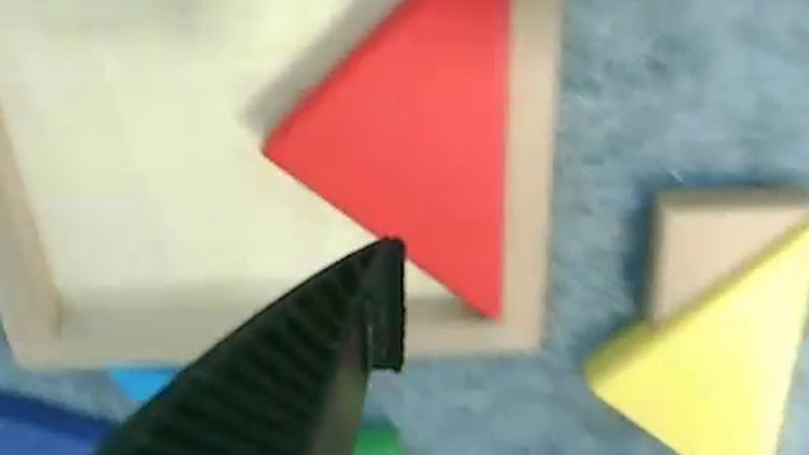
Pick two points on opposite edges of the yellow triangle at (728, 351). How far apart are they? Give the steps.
True span: about 3.9 cm
Edges: (629, 329), (794, 367)
Apparent span = sqrt((794 - 629)^2 + (367 - 329)^2) = 169 px
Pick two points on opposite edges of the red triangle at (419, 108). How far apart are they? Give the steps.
True span: about 4.1 cm
Edges: (298, 105), (505, 111)
Apparent span = sqrt((505 - 298)^2 + (111 - 105)^2) = 207 px
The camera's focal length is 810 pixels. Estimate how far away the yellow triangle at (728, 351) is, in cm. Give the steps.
Distance = focal length * true span / apparent span = 810 * 3.9 / 169 = 18.7 cm
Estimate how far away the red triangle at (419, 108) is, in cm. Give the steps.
Distance = focal length * true span / apparent span = 810 * 4.1 / 207 = 16.0 cm
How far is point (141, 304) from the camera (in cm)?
18.8
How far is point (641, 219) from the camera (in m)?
0.18
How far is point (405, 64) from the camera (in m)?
0.15
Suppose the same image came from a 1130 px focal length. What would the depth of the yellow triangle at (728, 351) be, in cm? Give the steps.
Distance = focal length * true span / apparent span = 1130 * 3.9 / 169 = 26.1 cm
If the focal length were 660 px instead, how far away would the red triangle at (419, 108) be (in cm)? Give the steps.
Distance = focal length * true span / apparent span = 660 * 4.1 / 207 = 13.1 cm
